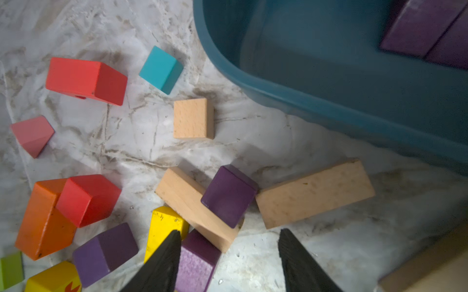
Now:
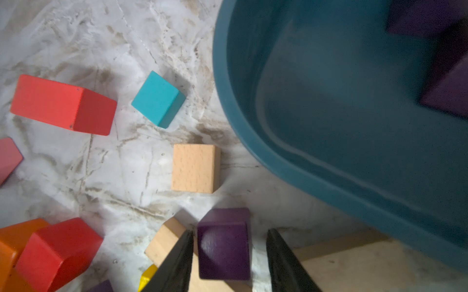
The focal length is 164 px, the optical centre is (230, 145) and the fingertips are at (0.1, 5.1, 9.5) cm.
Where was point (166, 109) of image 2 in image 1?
[167, 74]
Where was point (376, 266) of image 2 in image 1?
[342, 183]
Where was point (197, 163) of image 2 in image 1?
[192, 114]
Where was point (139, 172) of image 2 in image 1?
[148, 133]
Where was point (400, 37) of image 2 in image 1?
out of view
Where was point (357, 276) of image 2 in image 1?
[326, 192]
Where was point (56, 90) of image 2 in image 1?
[79, 66]
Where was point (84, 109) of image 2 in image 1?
[102, 78]
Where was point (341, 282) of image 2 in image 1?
[313, 199]
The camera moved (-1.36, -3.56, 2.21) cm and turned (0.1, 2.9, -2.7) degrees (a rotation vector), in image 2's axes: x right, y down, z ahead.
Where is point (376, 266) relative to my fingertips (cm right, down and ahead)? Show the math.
Same point in image 1: (342, 183)
Lens distortion: small
Corrected for the turn = (342, 183) rotated by (-0.1, -2.9, 2.7) degrees = (328, 187)
Shift in y = 187 - 266 = -79 px
Pixels from centre = 187 - 145 = 42 px
Depth = (focal length * move down - pixels from centre * move ahead) / shift = (164 * (-3.56) - 42 * 2.21) / (-79) = (-583.84 - 92.82) / (-79) = -676.66 / (-79) = 8.6 cm
Right of the camera ≈ 7.7 cm
Down from the camera ≈ 5.9 cm
Offset = (right, down, depth) - fingertips = (7.7, 5.9, 8.6) - (0.1, 5.1, 9.5) = (7.6, 0.8, -0.9) cm
Is that point where the fingertips would close? no
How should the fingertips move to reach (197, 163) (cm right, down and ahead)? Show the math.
Same point in image 1: (192, 114)
Lens distortion: small
Corrected for the turn = (192, 114) rotated by (-0.1, -2.9, 2.7) degrees = (185, 112)
Shift in y = 112 - 163 = -51 px
Pixels from centre = 112 - 145 = -33 px
Depth = (focal length * move down - pixels from centre * move ahead) / shift = (164 * (-3.56) - (-33) * 2.21) / (-51) = (-583.84 - (-72.93)) / (-51) = -510.91 / (-51) = 10.0 cm
Right of the camera = (x - centre x) * depth / focal length = (197 - 230) * 10.0 / 164 = -2.0 cm
Down from the camera = (y - centre y) * depth / focal length = (163 - 145) * 10.0 / 164 = 1.1 cm
Offset = (right, down, depth) - fingertips = (-2.0, 1.1, 10.0) - (0.1, 5.1, 9.5) = (-2.1, -4.0, 0.5) cm
Is that point where the fingertips would close? no
